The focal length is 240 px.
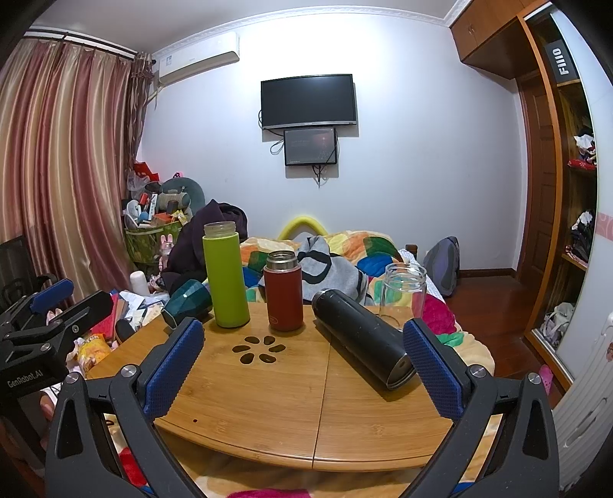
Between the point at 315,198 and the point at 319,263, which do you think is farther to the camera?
the point at 315,198

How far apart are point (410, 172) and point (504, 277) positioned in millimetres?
1526

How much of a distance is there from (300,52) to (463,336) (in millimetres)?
2189

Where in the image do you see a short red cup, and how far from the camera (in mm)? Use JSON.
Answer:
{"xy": [284, 291], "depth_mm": 365}

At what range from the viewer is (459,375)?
0.200 feet

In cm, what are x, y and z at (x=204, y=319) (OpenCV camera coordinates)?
(-19.0, 12.7, 42.4)

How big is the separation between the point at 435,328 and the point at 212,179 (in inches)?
78.64

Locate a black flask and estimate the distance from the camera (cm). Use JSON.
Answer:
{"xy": [361, 337], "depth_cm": 27.9}

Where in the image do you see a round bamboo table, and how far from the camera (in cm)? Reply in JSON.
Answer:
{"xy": [268, 402], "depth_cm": 23.6}

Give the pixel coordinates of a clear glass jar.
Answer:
(404, 289)

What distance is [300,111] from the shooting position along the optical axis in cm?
159.4

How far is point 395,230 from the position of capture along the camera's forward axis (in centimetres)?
184.1

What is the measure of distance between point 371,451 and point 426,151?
1993 millimetres

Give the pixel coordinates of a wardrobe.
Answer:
(567,215)

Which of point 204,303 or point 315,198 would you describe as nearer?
point 204,303

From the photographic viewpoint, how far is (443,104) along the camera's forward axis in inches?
55.99

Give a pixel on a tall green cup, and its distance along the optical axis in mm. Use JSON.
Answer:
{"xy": [225, 276], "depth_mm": 374}

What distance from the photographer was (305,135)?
5.407ft

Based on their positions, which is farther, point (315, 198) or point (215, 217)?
point (315, 198)

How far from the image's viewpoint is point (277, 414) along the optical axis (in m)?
0.22

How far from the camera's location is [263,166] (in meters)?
1.84

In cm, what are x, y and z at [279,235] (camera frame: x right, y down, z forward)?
(-18.1, -16.2, 200.8)

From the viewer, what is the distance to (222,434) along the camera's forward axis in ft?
0.61
